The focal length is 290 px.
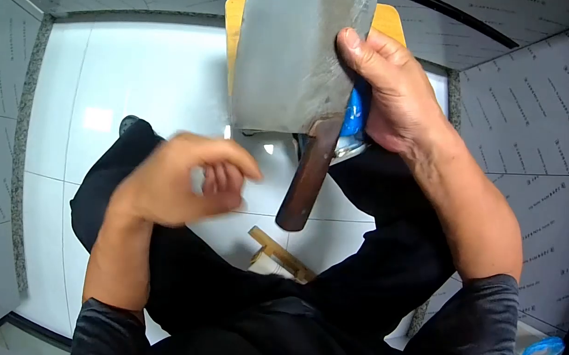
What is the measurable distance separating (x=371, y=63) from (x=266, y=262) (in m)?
0.506

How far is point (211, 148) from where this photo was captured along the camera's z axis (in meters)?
0.238

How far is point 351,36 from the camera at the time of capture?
0.655ft

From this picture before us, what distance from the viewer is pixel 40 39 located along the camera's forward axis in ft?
2.192

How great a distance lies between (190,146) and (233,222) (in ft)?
2.129

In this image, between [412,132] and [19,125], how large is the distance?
1.188m

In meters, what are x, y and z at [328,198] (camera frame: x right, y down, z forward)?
(0.145, 0.070, 0.936)

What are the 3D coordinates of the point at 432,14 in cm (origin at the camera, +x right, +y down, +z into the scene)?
(39.9, -39.4, 57.1)

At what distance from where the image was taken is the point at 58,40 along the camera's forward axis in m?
0.718

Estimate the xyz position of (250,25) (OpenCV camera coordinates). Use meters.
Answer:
(-0.022, -0.108, 0.181)

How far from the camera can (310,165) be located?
25.7 cm

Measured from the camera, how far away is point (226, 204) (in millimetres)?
250

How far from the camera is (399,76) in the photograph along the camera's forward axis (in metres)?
0.200

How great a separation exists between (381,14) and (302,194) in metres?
0.451

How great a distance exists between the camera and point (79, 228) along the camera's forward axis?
353mm

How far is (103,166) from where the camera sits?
0.412 m
